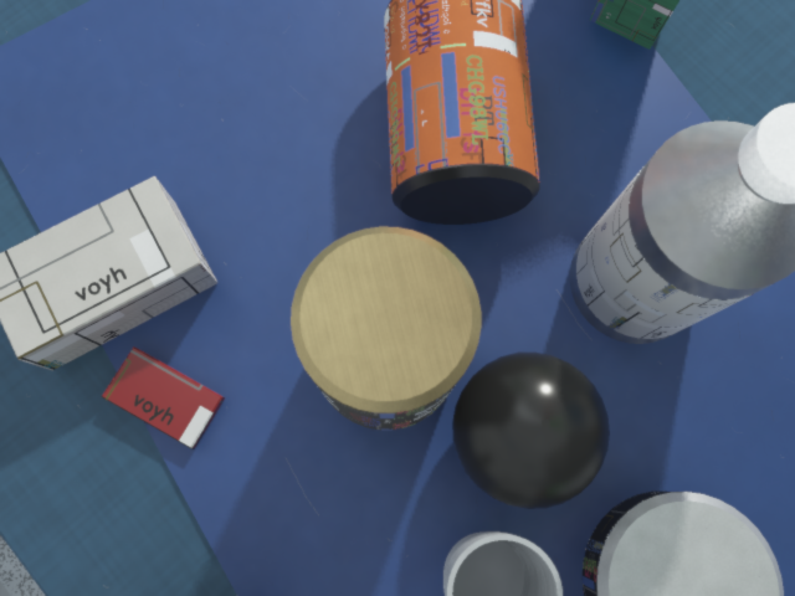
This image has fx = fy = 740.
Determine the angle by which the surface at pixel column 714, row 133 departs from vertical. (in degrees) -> 33°
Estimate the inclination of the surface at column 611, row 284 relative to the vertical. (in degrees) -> 0°
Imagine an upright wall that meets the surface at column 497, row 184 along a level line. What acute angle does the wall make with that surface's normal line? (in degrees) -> 89°
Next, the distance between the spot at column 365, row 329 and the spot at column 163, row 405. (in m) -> 0.148 meters
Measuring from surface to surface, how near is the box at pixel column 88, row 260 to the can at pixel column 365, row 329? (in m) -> 0.062 meters
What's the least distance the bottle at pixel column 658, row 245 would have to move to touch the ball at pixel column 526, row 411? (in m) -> 0.035 meters
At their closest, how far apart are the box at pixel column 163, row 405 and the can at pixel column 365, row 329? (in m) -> 0.049 meters
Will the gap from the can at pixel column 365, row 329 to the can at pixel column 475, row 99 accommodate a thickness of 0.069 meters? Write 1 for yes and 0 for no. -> 0
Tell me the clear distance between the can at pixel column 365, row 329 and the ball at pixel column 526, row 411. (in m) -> 0.004 meters
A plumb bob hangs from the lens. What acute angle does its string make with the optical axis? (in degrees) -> 14°
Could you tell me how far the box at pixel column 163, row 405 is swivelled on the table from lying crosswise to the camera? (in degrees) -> 29°
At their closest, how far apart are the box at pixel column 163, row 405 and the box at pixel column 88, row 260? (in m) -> 0.011 meters
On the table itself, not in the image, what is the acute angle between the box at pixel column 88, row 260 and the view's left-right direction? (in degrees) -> 30°
